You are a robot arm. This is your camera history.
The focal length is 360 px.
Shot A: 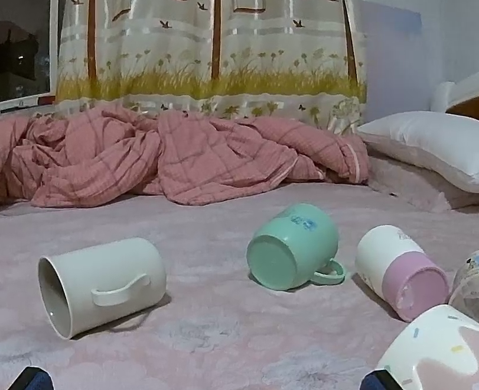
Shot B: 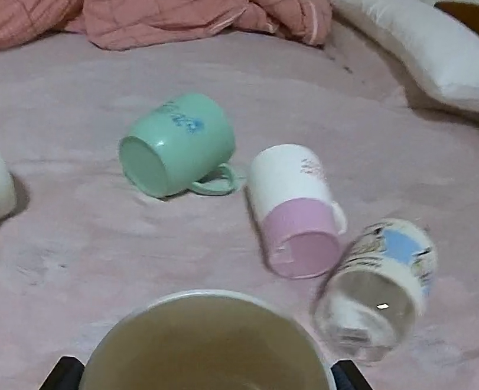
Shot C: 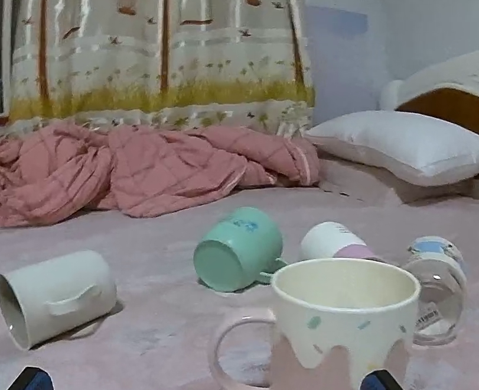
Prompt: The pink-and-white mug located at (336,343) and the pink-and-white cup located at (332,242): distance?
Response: around 0.250 m

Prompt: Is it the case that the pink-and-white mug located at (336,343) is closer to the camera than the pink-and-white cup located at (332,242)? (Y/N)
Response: Y

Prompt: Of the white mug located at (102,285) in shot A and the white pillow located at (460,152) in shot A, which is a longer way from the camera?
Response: the white pillow

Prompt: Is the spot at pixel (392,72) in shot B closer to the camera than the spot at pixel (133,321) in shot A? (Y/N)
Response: N

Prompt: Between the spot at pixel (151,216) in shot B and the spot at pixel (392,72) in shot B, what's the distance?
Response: around 0.814 m

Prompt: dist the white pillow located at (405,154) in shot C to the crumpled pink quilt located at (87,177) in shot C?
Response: around 0.878 m

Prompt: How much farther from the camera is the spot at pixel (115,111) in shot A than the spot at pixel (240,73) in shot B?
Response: 0.412 m

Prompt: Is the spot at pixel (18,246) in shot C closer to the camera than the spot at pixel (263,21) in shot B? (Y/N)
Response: Y

